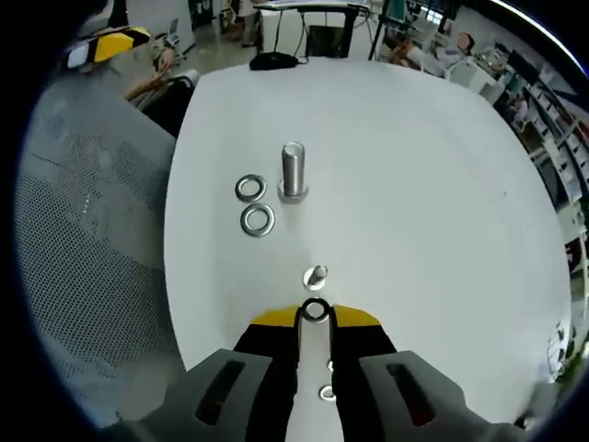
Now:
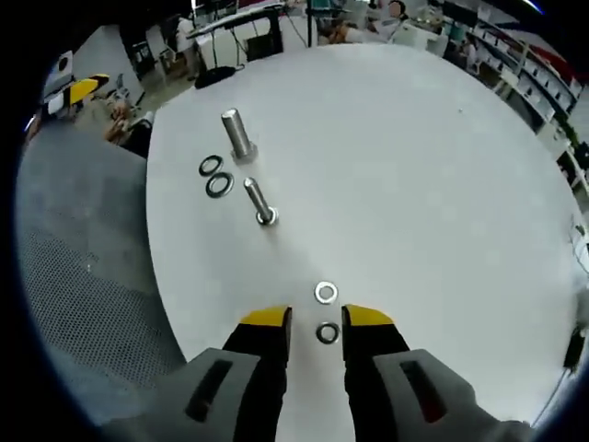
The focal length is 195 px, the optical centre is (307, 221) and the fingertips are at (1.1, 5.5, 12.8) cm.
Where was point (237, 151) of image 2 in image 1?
[287, 188]
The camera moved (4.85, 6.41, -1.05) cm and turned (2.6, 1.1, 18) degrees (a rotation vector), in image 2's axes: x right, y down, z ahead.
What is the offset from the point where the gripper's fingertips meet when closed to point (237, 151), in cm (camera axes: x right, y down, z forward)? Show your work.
Match in image 1: (287, 188)
Lens distortion: too large to triangulate
Depth by eye ≈ 20.8 cm
Right of the camera ≈ -8.2 cm
Down from the camera ≈ -8.2 cm
From the fingertips = (right, down, depth) - fingertips = (-8.2, -8.2, 20.8) - (1.1, 5.5, 12.8) = (-9.3, -13.7, 8.0) cm
If I closed now, would that point be between the fingertips? no
